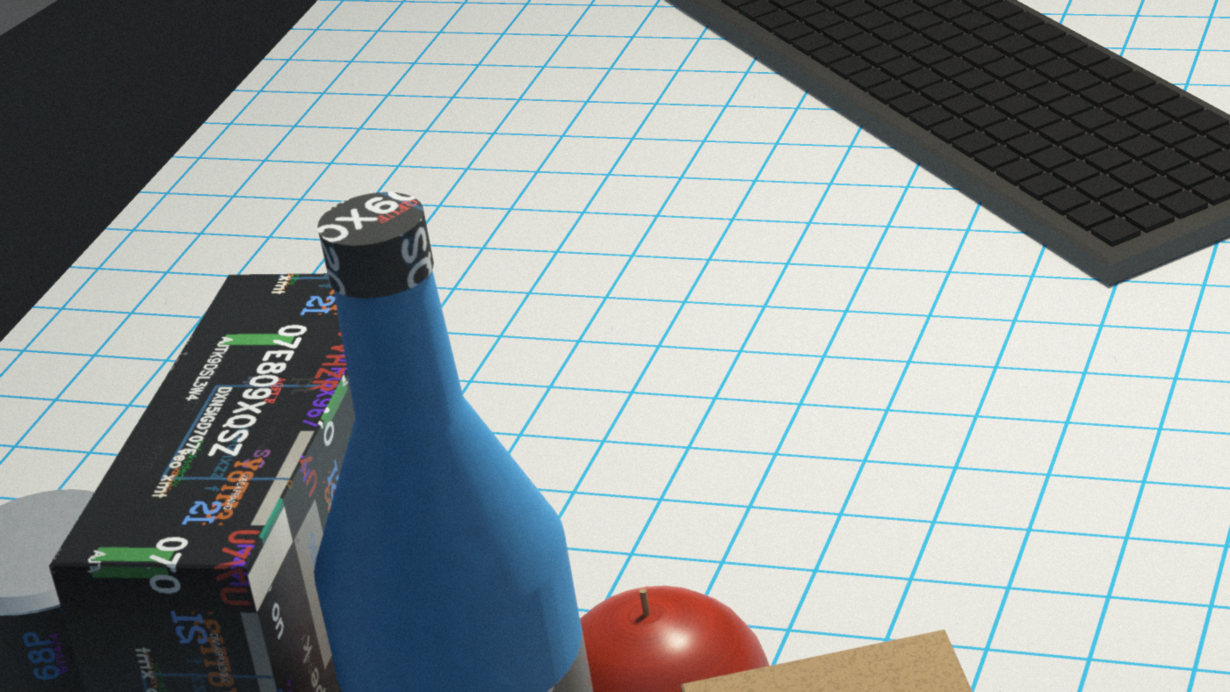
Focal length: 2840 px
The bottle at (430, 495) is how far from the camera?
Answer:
Depth: 81.2 cm.
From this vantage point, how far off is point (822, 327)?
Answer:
It's 128.7 cm away.
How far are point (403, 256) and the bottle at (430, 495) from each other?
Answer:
Approximately 7.4 cm.
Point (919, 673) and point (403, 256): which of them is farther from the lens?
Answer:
Point (919, 673).
